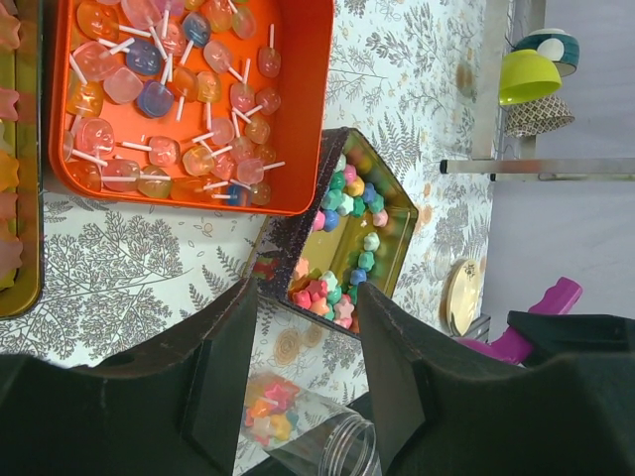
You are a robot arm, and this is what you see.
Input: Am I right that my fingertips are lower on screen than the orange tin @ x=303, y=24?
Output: yes
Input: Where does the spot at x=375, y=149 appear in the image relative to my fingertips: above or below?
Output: above
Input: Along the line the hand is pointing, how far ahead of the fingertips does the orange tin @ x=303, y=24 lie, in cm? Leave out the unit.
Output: 25.6
